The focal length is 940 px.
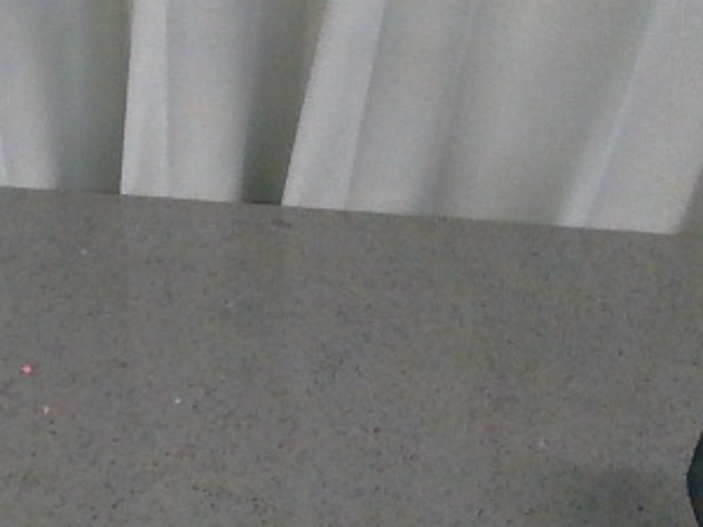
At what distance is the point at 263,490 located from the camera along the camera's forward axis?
1.470ft

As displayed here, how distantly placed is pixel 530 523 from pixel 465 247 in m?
0.253

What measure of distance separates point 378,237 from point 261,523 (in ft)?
0.922

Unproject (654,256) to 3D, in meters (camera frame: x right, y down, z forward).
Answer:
(0.208, -0.005, 0.690)

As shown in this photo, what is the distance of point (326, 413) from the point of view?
0.501 m

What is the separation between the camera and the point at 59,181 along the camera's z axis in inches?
27.12

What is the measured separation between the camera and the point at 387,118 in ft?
2.164

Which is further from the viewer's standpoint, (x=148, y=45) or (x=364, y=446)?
(x=148, y=45)

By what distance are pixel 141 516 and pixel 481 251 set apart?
13.05 inches

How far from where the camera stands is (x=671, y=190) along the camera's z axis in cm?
72.1

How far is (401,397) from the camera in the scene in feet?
1.710

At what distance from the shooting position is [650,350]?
591 millimetres

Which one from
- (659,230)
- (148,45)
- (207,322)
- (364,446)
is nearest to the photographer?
(364,446)

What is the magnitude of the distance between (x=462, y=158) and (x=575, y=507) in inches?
12.00

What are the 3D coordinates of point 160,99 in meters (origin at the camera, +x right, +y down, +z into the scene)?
(-0.130, -0.112, 0.627)

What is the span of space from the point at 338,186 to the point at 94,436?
0.949ft

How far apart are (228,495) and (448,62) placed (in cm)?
34.1

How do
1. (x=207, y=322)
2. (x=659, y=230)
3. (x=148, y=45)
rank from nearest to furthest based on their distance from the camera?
(x=207, y=322), (x=148, y=45), (x=659, y=230)

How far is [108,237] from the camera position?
622 millimetres

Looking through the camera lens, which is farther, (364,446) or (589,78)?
(589,78)

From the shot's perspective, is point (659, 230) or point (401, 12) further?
point (659, 230)

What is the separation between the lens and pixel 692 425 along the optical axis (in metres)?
0.535

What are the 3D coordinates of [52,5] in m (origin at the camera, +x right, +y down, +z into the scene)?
(-0.200, -0.174, 0.606)
